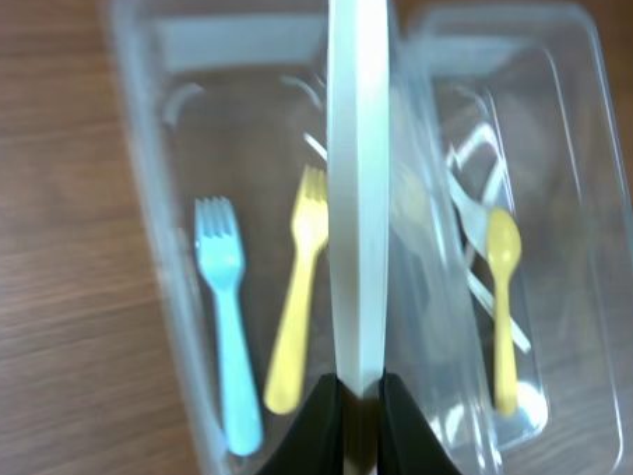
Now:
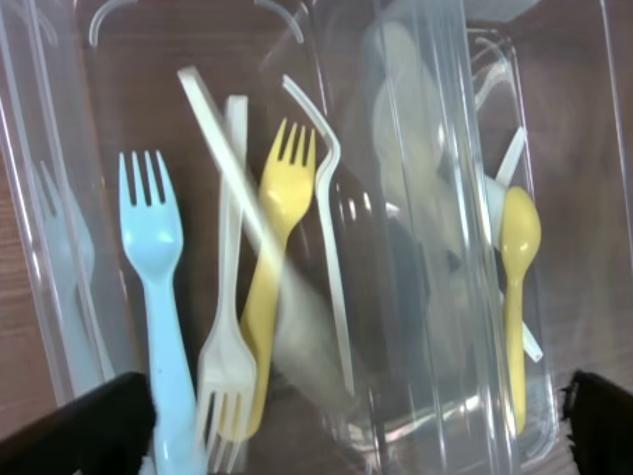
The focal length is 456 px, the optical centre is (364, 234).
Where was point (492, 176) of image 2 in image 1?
[477, 201]
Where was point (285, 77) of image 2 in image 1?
[306, 134]
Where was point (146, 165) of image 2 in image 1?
[215, 208]
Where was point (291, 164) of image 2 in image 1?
[316, 201]
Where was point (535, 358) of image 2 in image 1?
[525, 349]
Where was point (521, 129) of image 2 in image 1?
[501, 160]
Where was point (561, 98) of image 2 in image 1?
[534, 131]
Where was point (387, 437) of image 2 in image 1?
hidden
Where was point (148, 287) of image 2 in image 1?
[218, 296]
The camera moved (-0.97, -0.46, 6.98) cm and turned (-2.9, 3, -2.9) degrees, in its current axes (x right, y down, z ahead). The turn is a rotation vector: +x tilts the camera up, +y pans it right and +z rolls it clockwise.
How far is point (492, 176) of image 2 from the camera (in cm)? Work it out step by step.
Same point in image 1: (477, 201)
Lens distortion: small
Without the rotation = (477, 201) rotated by (2.9, -3, 2.9) degrees = (455, 183)
Parallax in x = 455 - 492 = -37 px
Pixels from centre = 455 - 364 = 91 px
Depth = (focal length * move right - pixels from centre * move ahead) / parallax = (456 * (-0.97) - 91 * 6.98) / (-37) = (-442.32 - 635.18) / (-37) = -1077.5 / (-37) = 29.1 cm
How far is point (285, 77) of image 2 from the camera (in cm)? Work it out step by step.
Same point in image 1: (306, 134)
Lens distortion: small
Without the rotation = (306, 134) rotated by (2.9, -3, 2.9) degrees = (287, 105)
Parallax in y = 105 - 77 = 28 px
Pixels from centre = 105 - 234 = -129 px
Depth = (focal length * move down - pixels from centre * move ahead) / parallax = (456 * (-0.46) - (-129) * 6.98) / 28 = (-209.76 - (-900.42)) / 28 = 690.66 / 28 = 24.7 cm
